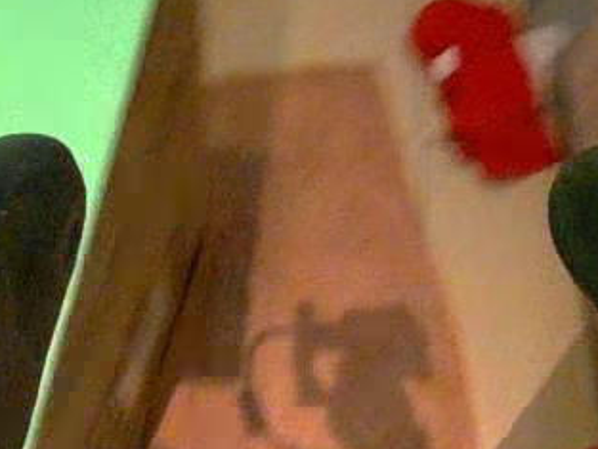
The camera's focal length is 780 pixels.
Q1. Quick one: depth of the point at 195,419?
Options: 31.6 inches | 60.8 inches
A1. 31.6 inches

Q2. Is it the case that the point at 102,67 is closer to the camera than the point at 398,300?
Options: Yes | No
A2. Yes

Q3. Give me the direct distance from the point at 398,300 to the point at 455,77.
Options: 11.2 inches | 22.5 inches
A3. 11.2 inches

